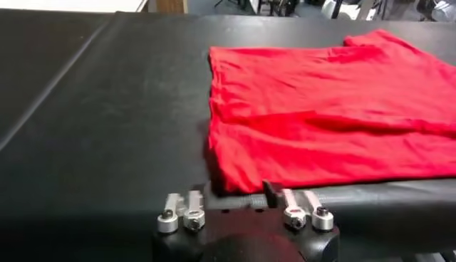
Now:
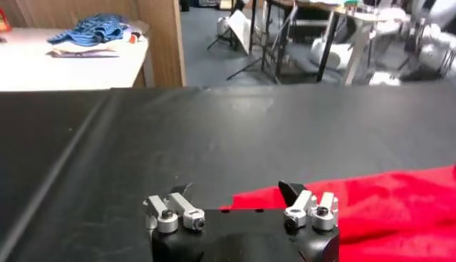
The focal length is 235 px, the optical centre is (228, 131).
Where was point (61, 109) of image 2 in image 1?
[72, 25]
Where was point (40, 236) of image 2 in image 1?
[64, 98]
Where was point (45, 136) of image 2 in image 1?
[61, 42]
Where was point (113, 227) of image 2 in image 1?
[119, 96]
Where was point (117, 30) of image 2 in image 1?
out of view
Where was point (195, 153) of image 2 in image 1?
[189, 58]
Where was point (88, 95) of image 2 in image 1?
[96, 16]
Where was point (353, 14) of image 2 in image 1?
out of view
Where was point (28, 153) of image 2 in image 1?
[47, 52]
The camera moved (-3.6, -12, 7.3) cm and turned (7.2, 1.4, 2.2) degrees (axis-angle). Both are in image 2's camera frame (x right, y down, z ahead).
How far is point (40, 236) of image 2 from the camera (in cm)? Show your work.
Same point in image 1: (64, 98)
Lens distortion: small
Corrected for the turn = (64, 98) rotated by (-7.2, -1.4, -2.2) degrees = (56, 134)
Parallax in y = 134 - 236 = -102 px
Pixels from centre = 134 - 131 = 3 px
Depth = (focal length * move down - pixels from centre * move ahead) / parallax = (235 * (-12) - 3 * 7.3) / (-102) = (-2820 - 21.9) / (-102) = -2841.9 / (-102) = 27.9 cm
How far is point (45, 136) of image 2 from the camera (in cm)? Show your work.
Same point in image 1: (61, 42)
Lens distortion: small
Corrected for the turn = (61, 42) rotated by (-7.2, -1.4, -2.2) degrees = (56, 79)
Parallax in y = 79 - 136 = -57 px
Pixels from centre = 79 - 131 = -52 px
Depth = (focal length * move down - pixels from centre * move ahead) / parallax = (235 * (-12) - (-52) * 7.3) / (-57) = (-2820 - (-379.6)) / (-57) = -2440.4 / (-57) = 42.8 cm
